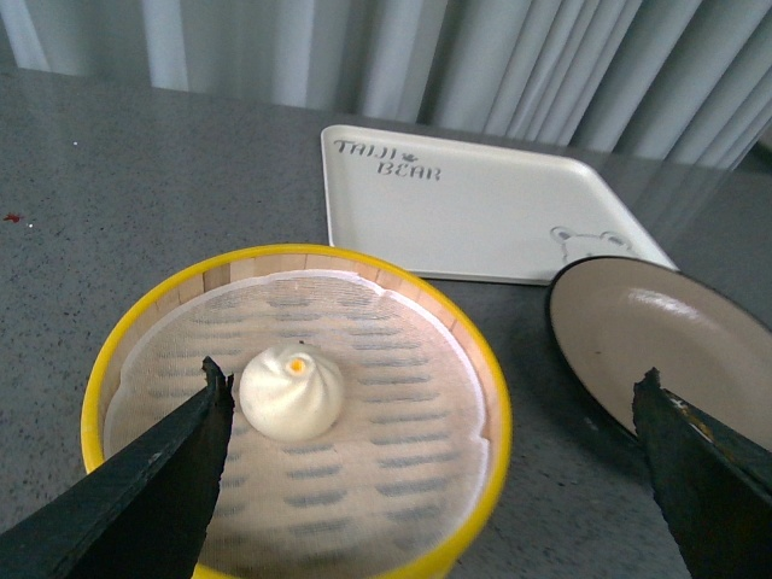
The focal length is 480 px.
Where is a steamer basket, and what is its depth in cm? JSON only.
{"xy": [256, 262], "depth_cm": 31.8}
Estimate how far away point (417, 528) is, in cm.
22.7
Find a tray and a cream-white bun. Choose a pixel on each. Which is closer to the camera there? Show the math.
Tray: pixel (449, 210), depth: about 54.7 cm
Cream-white bun: pixel (291, 386), depth: about 25.0 cm
Comparison: 25.0 < 54.7
Answer: cream-white bun
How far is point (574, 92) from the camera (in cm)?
65.6
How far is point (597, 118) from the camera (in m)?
0.73
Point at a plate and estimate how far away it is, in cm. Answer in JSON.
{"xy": [625, 316], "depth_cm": 42.2}
